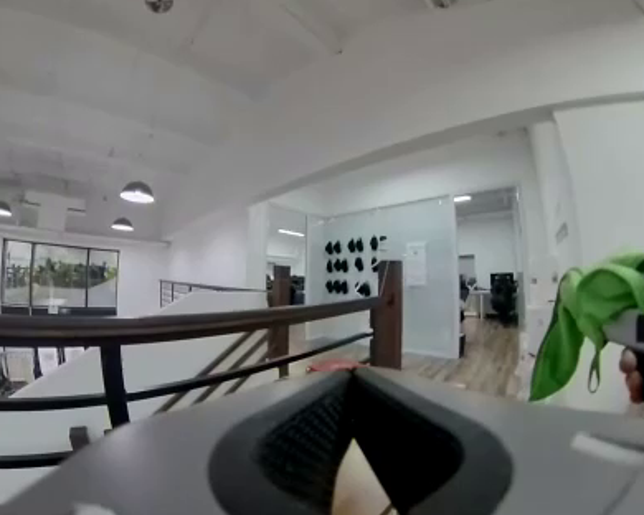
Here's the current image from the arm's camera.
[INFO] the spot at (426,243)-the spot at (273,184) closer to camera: the spot at (273,184)
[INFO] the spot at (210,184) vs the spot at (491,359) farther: the spot at (210,184)
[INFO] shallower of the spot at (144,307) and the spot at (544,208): the spot at (544,208)
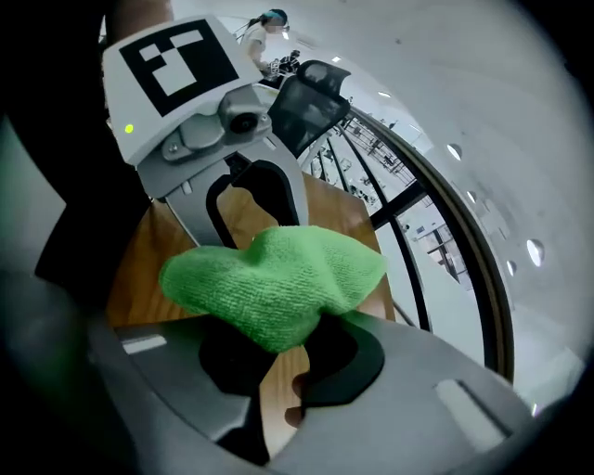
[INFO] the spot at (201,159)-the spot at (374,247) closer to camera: the spot at (201,159)
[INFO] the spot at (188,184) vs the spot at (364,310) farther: the spot at (364,310)
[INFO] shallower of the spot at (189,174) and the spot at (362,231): the spot at (189,174)
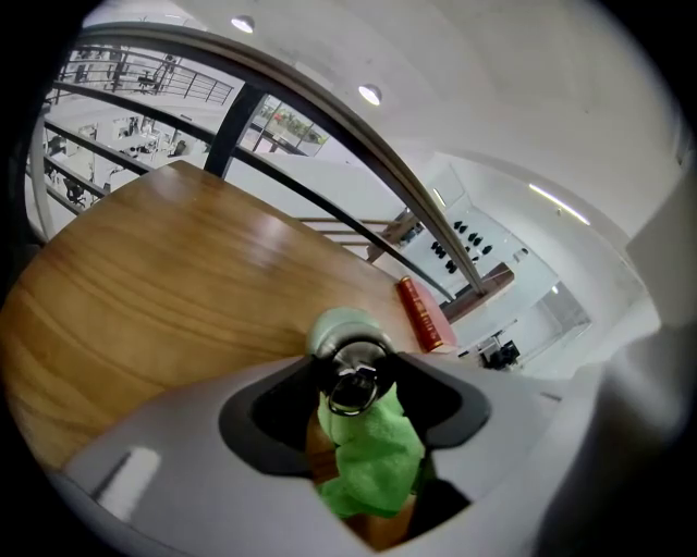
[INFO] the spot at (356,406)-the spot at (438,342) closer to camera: the spot at (356,406)
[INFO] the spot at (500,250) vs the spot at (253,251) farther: the spot at (500,250)
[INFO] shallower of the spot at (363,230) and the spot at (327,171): the spot at (363,230)
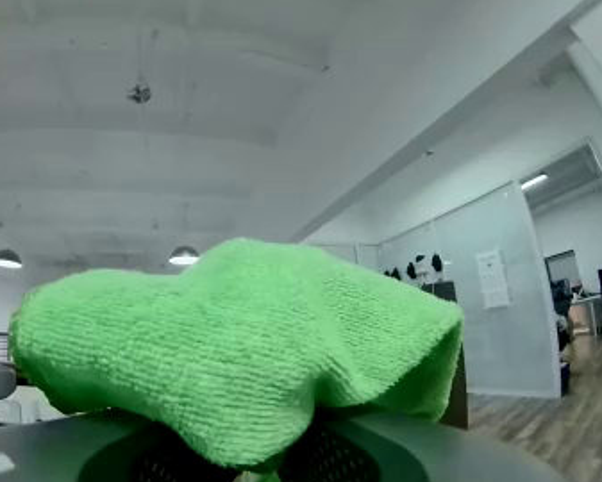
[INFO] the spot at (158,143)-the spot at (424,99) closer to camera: the spot at (424,99)
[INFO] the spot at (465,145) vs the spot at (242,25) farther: the spot at (465,145)
